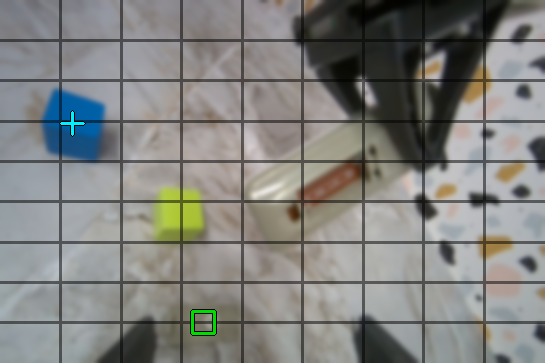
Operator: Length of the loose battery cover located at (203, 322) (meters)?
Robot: 0.06 metres.
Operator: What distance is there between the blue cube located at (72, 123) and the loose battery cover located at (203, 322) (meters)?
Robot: 0.16 metres.
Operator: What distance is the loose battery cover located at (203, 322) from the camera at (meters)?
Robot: 0.17 metres.
